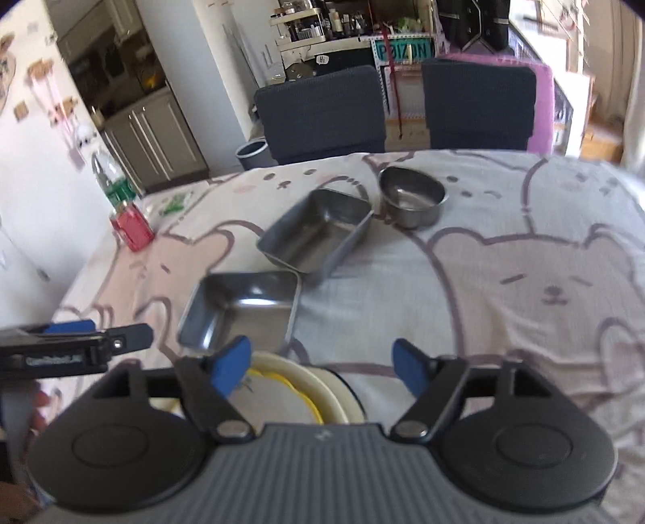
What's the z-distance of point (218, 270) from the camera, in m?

0.425 metres

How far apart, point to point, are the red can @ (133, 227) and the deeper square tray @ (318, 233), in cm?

36.4 centimetres

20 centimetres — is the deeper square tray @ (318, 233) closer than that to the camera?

no

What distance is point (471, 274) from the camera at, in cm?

32.0 centimetres

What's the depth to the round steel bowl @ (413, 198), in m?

0.420 metres

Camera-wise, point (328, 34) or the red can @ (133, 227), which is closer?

the red can @ (133, 227)

